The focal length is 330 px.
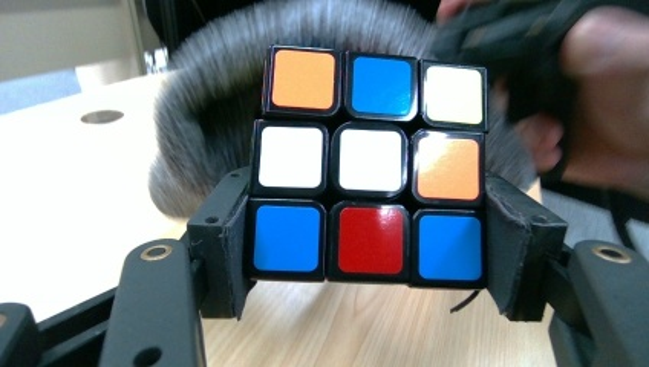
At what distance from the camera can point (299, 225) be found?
0.084 meters

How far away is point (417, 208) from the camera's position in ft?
0.283

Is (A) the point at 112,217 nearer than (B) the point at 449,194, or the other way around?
(B) the point at 449,194

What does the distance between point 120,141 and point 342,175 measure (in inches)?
14.57

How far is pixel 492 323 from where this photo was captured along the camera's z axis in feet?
0.735

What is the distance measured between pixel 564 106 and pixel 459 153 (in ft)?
0.322

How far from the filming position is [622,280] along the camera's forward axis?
58 mm

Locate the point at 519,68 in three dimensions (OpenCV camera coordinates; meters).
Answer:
(0.077, -0.045, 0.128)

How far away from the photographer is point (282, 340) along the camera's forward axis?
0.201 meters

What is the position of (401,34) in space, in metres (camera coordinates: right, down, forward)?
(0.031, -0.059, 0.131)

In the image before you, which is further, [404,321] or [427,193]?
[404,321]

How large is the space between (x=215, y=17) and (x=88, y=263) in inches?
51.50

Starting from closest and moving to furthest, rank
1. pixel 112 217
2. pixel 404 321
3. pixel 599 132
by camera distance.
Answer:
pixel 599 132 → pixel 404 321 → pixel 112 217

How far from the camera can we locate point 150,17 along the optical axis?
1372 mm

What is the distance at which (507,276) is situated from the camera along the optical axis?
0.248 ft

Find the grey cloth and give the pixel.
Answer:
(207, 92)

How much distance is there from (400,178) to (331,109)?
0.025 m

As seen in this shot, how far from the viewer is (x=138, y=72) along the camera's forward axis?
1.653 metres
